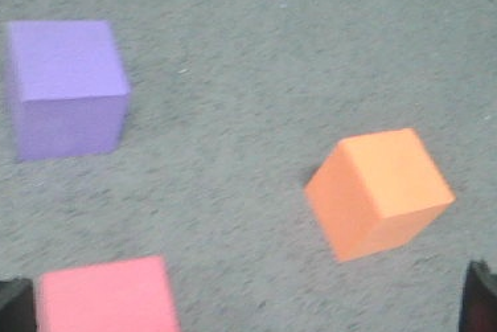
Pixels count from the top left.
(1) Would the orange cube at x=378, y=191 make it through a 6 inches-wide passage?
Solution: Yes
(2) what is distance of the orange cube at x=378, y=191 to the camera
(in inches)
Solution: 15.6 inches
